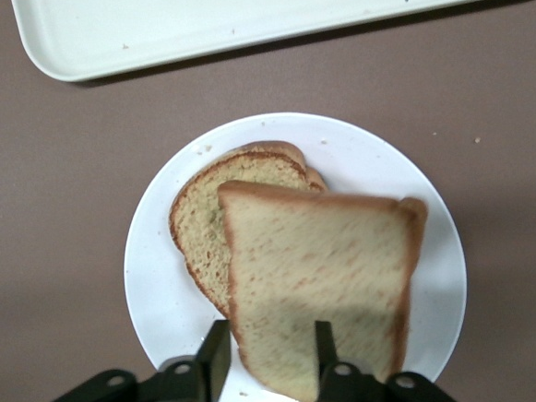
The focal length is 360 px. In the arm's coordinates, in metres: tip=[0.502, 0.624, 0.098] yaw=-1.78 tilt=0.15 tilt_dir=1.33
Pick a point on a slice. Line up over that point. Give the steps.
Slice: pixel (318, 256)
Spot straight below the gripper: (285, 316)
Gap right in the image ~ 0.018 m
Gap up in the image ~ 0.035 m
Image right, in the arm's axes = (cos(yaw), sin(yaw)) = (cos(-1.78), sin(-1.78)) = (-0.208, -0.978)
Image up, in the arm's axes = (-sin(yaw), cos(yaw)) = (0.978, -0.208)
Move = gap right * image right + gap up * image up = 0.018 * (-0.208, -0.978) + 0.035 * (0.978, -0.208) = (0.030, -0.025) m
Goal = tip + move = (0.502, 0.624) + (0.030, -0.025) = (0.532, 0.599) m
Length of the move = sqrt(0.030**2 + (-0.025)**2) = 0.039 m
Lined up to begin with (within 0.02 m)? 0.039 >= 0.02, so no
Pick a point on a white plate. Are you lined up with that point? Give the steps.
White plate: pixel (172, 316)
Spot straight below the gripper: (285, 316)
Gap right in the image ~ -0.092 m
Gap up in the image ~ -0.026 m
Image right, in the arm's axes = (cos(yaw), sin(yaw)) = (cos(-1.78), sin(-1.78)) = (-0.208, -0.978)
Image up, in the arm's axes = (-sin(yaw), cos(yaw)) = (0.978, -0.208)
Move = gap right * image right + gap up * image up = -0.092 * (-0.208, -0.978) + (-0.026) * (0.978, -0.208) = (-0.006, 0.095) m
Goal = tip + move = (0.502, 0.624) + (-0.006, 0.095) = (0.496, 0.719) m
Length of the move = sqrt((-0.006)**2 + 0.095**2) = 0.095 m
Lined up (within 0.02 m)? 0.095 >= 0.02, so no
